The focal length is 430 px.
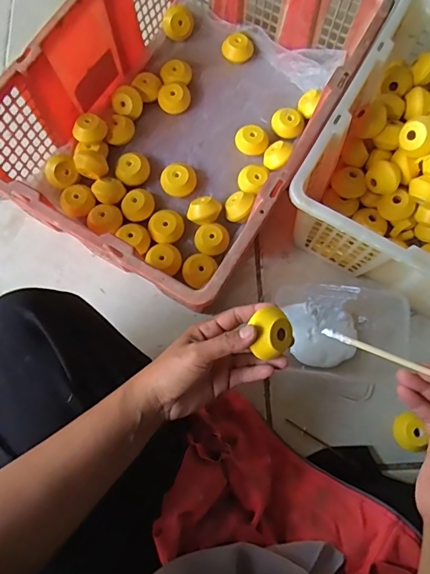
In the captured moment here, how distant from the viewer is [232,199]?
23.72 inches

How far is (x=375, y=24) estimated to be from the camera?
533 mm

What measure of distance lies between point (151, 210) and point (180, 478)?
359 millimetres

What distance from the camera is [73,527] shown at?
0.352 m

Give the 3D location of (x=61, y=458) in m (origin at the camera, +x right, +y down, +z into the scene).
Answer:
(-0.126, 0.140, 0.351)

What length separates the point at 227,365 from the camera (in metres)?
0.423

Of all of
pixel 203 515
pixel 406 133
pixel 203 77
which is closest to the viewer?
pixel 203 515

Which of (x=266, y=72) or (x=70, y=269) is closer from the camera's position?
(x=70, y=269)

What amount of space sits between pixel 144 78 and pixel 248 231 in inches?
14.56

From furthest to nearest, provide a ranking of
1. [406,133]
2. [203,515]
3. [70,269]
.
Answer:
[70,269]
[406,133]
[203,515]

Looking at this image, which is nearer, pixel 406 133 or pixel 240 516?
pixel 240 516

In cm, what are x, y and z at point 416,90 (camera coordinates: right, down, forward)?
(27.1, -26.4, 57.7)

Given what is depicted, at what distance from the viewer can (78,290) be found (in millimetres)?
605

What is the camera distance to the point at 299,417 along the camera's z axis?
22.33 inches

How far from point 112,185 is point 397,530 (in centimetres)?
54.6

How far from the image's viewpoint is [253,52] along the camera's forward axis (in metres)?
0.697

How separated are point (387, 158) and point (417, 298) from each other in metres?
0.202

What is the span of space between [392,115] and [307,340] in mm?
331

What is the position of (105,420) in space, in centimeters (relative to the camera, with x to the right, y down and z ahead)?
(-9.4, 11.5, 36.9)

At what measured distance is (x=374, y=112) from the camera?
556mm

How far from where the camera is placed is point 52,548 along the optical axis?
341mm

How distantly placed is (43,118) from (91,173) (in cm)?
9.1

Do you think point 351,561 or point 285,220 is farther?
point 285,220
